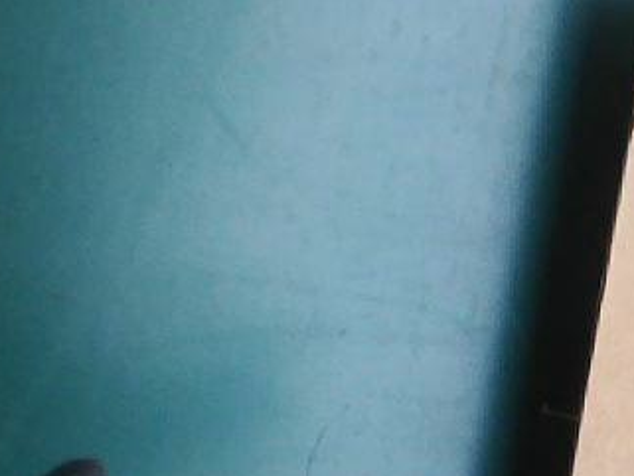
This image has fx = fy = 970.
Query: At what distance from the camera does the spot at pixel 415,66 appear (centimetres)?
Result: The z-distance from the camera to the spot at pixel 415,66 is 27.4 cm.
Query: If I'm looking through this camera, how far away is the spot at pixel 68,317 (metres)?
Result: From the viewpoint of this photo, the spot at pixel 68,317 is 0.247 m away.
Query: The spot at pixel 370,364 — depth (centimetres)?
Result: The spot at pixel 370,364 is at a depth of 26.3 cm.
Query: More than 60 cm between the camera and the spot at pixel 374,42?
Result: no
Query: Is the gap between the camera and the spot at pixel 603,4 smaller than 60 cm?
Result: yes
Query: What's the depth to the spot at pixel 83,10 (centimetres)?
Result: The spot at pixel 83,10 lies at roughly 25.5 cm from the camera.
